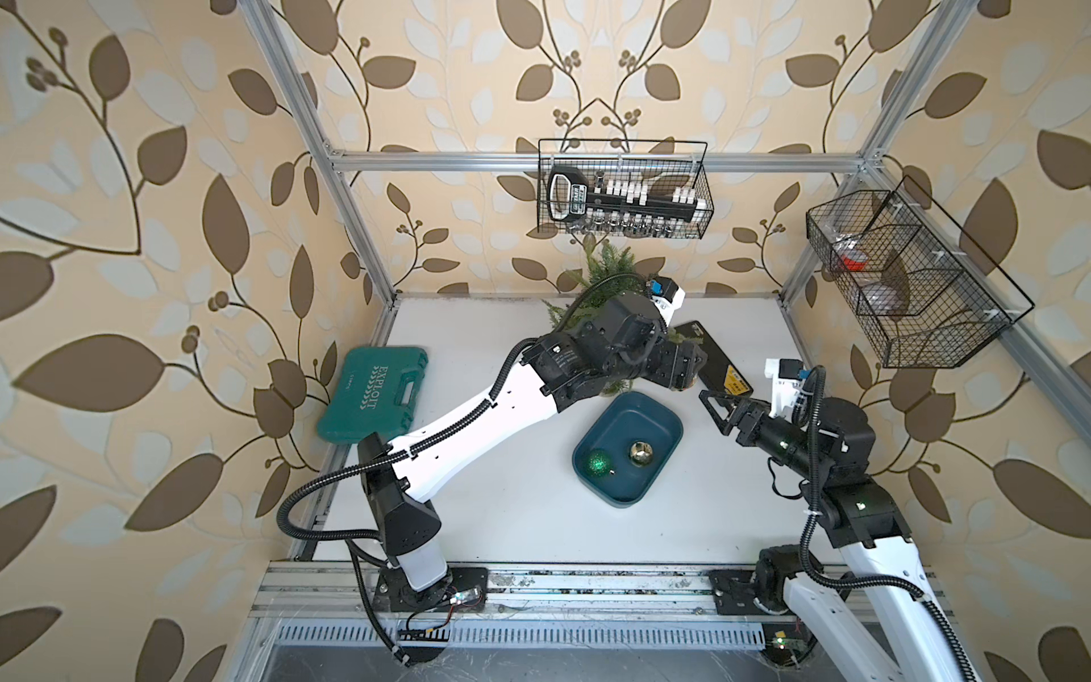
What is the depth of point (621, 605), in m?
0.743
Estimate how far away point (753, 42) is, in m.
0.777
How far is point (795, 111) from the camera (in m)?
0.867
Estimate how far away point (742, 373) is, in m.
1.049
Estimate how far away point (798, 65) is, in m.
0.802
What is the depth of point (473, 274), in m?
1.212
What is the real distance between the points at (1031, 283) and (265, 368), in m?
1.260
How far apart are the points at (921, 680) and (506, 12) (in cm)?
108.8
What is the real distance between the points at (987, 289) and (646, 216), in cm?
57.0
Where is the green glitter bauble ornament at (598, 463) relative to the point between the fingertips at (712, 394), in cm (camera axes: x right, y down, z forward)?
-17.9, 16.3, 15.3
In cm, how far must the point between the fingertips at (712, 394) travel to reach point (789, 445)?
14.7
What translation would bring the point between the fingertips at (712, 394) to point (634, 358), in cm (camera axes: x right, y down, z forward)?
-15.9, -6.9, -16.4
